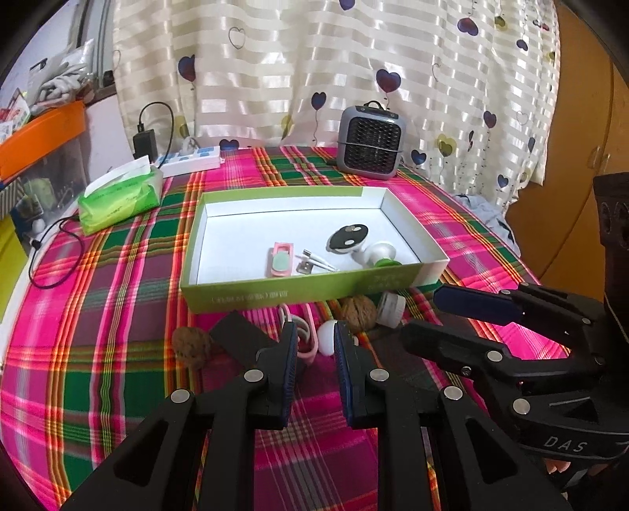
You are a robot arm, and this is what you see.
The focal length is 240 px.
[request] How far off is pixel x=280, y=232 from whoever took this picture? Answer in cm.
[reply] 26.8 cm
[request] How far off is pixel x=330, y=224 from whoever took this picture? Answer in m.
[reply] 0.290 m
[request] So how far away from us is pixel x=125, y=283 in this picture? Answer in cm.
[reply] 19.2 cm
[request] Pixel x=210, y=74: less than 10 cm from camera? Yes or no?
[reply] no
